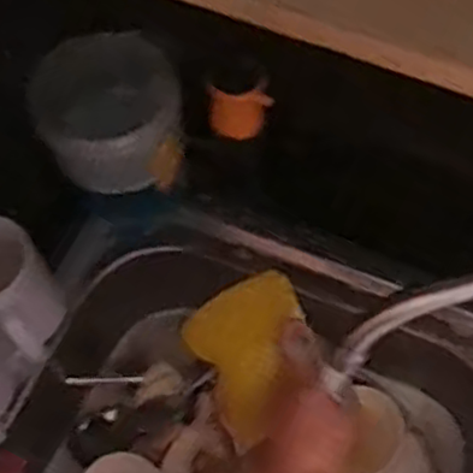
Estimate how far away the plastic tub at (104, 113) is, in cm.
65.6
